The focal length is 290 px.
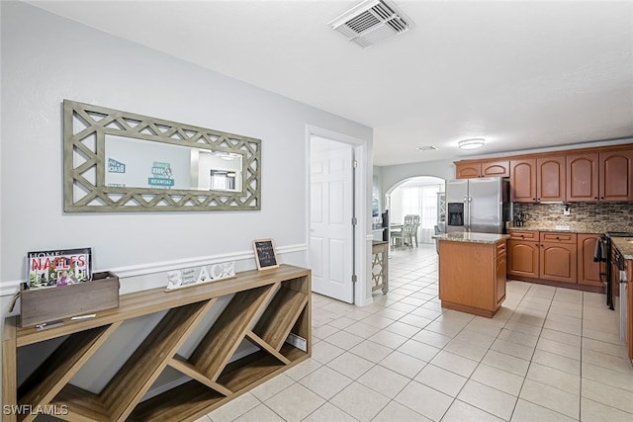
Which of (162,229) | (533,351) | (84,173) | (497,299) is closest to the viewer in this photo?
(84,173)

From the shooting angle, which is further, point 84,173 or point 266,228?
point 266,228

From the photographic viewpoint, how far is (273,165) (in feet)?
8.93

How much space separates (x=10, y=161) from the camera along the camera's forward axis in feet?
4.96

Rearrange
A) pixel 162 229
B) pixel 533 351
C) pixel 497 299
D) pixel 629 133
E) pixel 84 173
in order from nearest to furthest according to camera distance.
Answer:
pixel 84 173 → pixel 162 229 → pixel 533 351 → pixel 497 299 → pixel 629 133

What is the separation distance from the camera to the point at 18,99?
1525 mm

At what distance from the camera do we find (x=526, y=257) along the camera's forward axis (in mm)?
5043

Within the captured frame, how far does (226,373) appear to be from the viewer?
89.0 inches

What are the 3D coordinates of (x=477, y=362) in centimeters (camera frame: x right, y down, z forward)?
(137, 129, 246)

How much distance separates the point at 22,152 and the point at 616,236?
620 cm

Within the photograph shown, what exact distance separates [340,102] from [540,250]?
14.6ft

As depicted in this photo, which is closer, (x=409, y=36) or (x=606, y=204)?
(x=409, y=36)

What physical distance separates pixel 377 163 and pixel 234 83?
18.5 feet

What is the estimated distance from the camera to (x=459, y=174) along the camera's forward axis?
5.99 m

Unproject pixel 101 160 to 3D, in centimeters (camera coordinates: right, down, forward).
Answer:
(-131, -31, 175)

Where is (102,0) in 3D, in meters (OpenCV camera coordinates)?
(-1.14, -1.12, 1.53)

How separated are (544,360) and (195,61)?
12.4 feet

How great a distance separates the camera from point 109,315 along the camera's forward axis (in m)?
1.50

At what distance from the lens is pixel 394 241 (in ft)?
31.1

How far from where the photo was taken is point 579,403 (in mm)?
1933

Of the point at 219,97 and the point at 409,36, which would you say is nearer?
the point at 409,36

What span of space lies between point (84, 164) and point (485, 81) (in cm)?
310

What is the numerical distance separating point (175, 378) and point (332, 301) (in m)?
2.26
